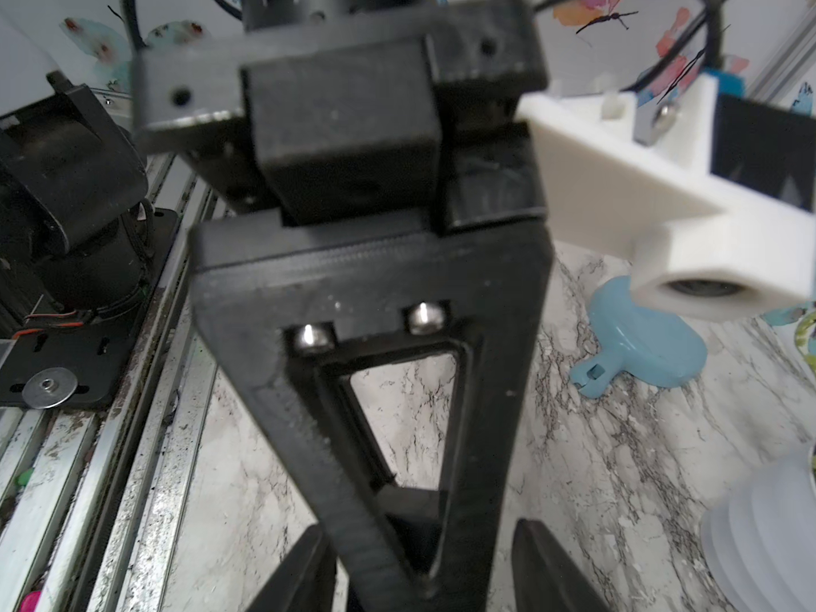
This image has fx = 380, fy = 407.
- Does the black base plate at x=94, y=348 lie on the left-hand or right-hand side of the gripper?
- I'd say left.
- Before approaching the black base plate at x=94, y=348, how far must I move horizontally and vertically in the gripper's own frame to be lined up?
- Go 10 inches left and 2 inches down.
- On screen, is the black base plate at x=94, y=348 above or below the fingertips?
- The black base plate at x=94, y=348 appears above the fingertips in the frame.
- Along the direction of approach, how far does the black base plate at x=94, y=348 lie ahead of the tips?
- 8 inches along the approach axis.
